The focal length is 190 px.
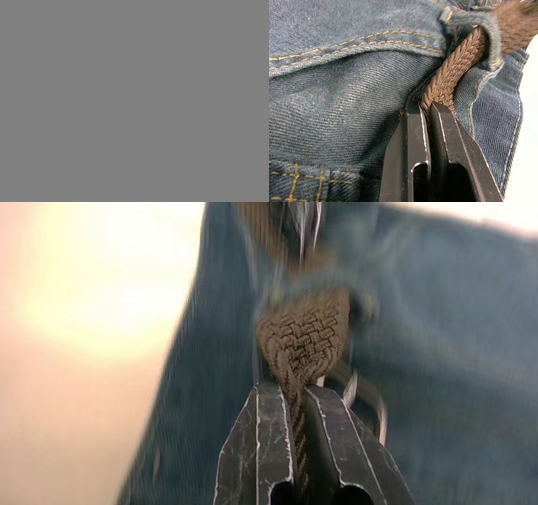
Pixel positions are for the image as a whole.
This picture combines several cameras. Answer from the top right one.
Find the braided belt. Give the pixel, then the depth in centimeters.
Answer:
(455,72), 9.6 centimeters

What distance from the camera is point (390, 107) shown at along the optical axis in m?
0.10

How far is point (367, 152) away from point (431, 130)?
31mm

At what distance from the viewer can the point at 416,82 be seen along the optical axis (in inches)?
4.12

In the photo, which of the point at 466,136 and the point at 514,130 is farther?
the point at 514,130

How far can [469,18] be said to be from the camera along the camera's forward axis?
0.325 feet

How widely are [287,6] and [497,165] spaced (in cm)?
14.0

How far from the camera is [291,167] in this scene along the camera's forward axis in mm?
67

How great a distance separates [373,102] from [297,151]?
3.7 cm

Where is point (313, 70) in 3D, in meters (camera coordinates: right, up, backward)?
(-0.041, 0.014, -0.086)

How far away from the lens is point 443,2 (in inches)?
5.18

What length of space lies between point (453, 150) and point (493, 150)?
0.06 metres

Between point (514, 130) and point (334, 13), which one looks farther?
point (514, 130)

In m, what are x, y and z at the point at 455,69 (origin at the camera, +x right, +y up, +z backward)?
(0.027, 0.016, -0.095)

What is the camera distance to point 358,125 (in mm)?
84

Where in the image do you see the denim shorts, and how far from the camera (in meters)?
(338,78), 0.087 meters

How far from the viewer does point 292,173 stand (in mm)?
66

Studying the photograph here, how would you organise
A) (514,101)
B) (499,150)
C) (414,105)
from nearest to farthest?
(414,105)
(499,150)
(514,101)

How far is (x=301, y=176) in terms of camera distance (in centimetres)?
6.7
